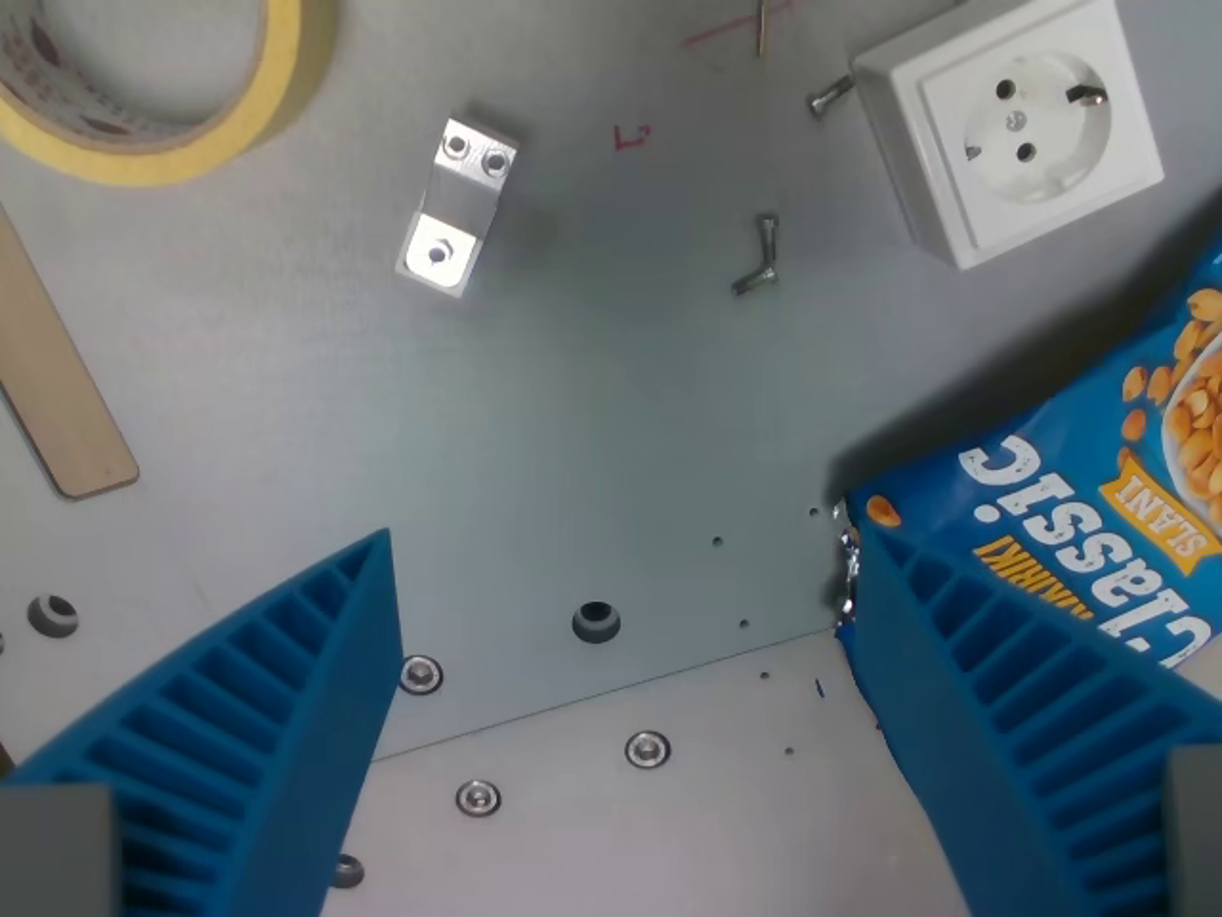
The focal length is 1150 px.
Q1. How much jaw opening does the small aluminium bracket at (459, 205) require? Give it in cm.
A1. About 2.2 centimetres

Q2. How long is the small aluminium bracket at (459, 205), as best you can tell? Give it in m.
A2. About 0.052 metres

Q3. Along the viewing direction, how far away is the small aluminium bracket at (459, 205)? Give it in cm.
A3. About 35.0 centimetres

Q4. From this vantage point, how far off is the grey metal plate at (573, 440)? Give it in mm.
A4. About 401 millimetres

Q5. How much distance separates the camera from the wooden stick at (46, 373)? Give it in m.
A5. About 0.385 metres

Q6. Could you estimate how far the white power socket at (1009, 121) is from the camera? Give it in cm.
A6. About 33.3 centimetres

